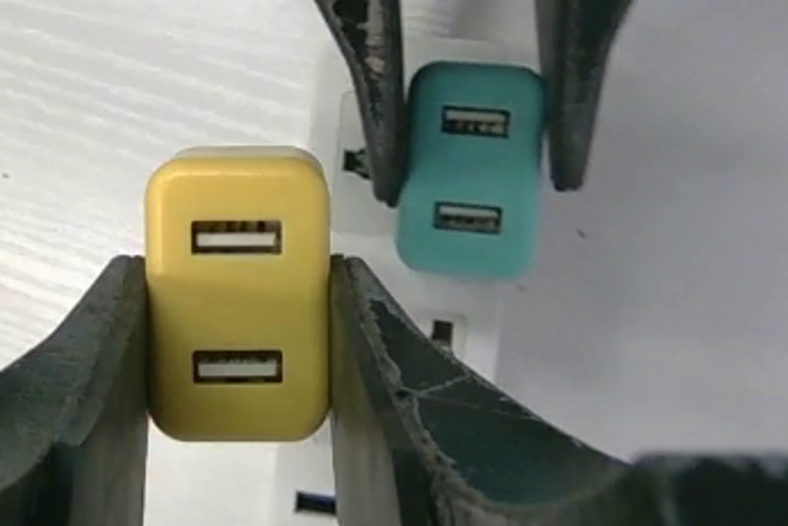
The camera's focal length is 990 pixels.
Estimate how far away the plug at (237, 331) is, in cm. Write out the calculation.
Actual span ≈ 4.0 cm
Edges: (237, 149), (237, 440)
Apparent span = 440 - 149 = 291 px
Distance from the camera = focal length × actual span / apparent span = 990 × 4.0 / 291 = 13.6 cm
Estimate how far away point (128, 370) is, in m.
0.110
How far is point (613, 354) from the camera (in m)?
0.249
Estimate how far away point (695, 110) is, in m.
0.248
